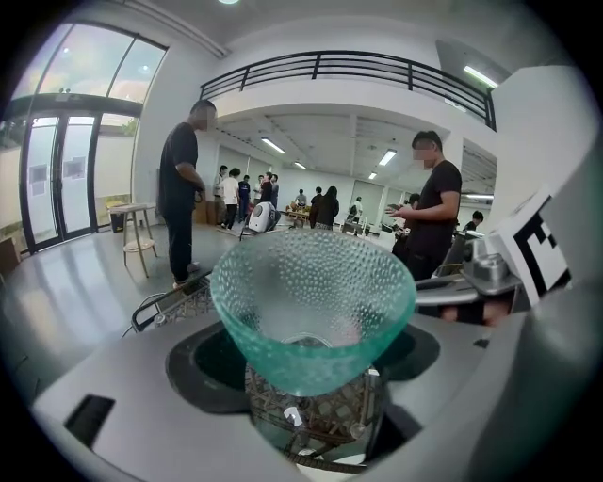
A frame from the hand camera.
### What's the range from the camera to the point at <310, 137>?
approx. 345.0 centimetres

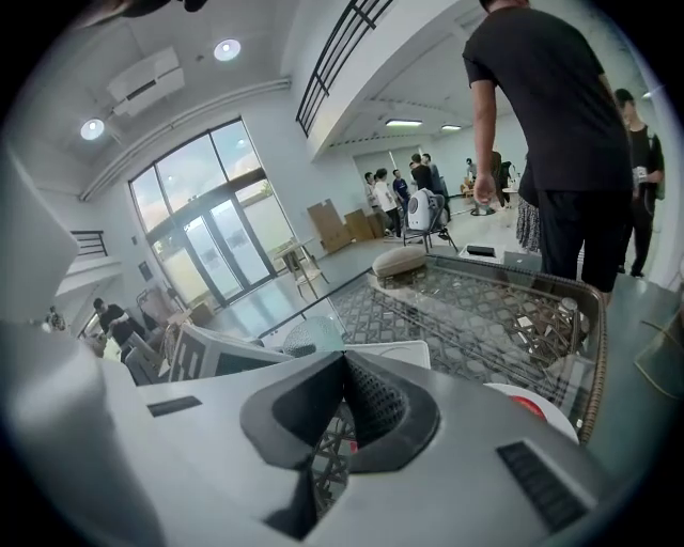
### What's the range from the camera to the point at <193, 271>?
approx. 313.6 centimetres

